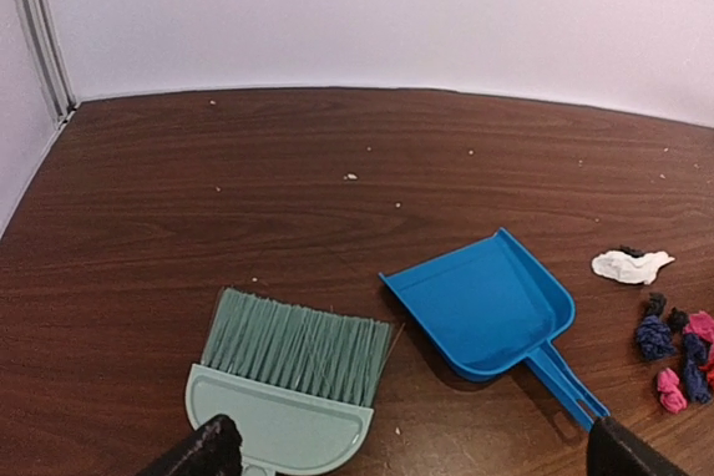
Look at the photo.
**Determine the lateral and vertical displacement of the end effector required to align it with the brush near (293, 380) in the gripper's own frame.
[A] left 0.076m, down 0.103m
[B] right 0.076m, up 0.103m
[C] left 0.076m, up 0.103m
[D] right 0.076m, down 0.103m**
[A] left 0.076m, down 0.103m

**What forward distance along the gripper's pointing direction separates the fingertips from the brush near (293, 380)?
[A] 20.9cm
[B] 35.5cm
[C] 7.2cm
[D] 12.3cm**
[D] 12.3cm

